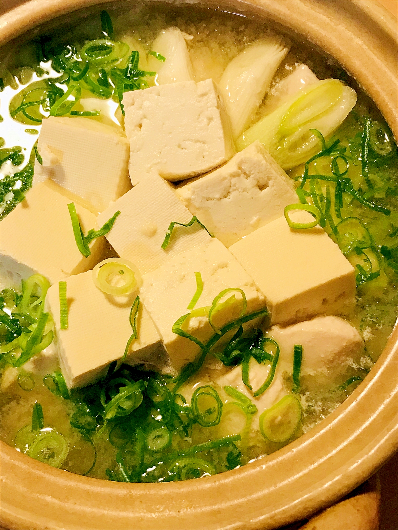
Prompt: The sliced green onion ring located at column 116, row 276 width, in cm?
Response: 1.9cm wide.

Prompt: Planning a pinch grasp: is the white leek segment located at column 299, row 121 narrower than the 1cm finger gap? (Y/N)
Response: N.

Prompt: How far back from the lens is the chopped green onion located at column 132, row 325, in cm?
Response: Somewhere near 22.2cm.

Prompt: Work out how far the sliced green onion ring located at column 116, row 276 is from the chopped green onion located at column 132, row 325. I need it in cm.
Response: approx 2.3cm

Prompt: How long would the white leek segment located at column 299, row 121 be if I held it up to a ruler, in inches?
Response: It's about 2.2in long.

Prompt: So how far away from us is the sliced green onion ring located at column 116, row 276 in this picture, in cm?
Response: The depth is 23.4cm.

